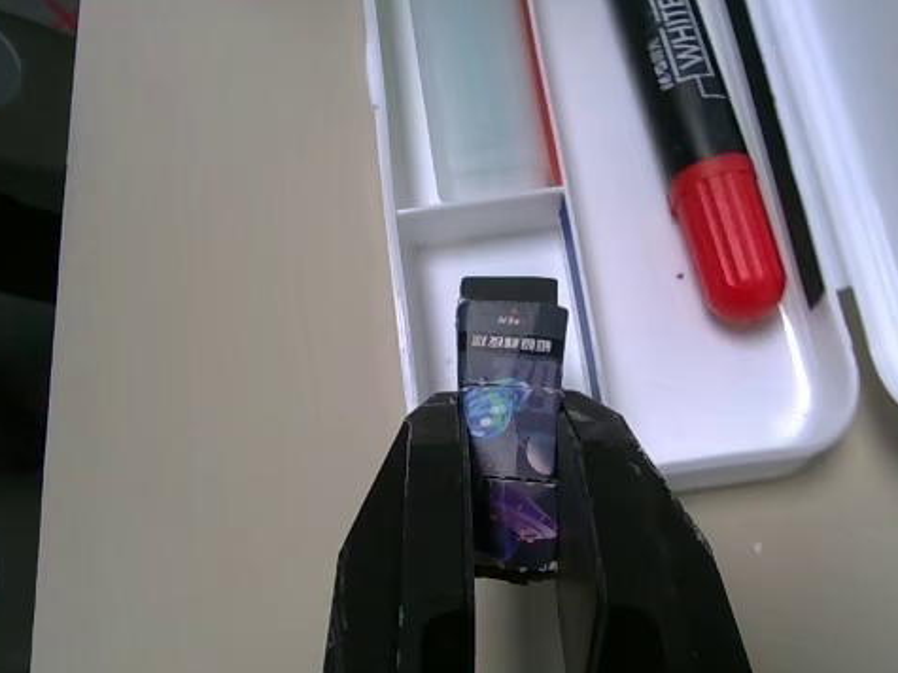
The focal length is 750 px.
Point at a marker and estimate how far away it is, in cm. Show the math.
Pixel: (717, 207)
Endpoints: (652, 128), (730, 104)
Size in the image = √((730 − 652)² + (128 − 104)²) = 82 px
Real size ≈ 1.6 cm
Distance = focal length × real size / size in the image = 750 × 1.6 / 82 = 14.6 cm
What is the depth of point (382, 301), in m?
0.164
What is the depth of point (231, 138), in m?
0.178
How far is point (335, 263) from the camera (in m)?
0.167
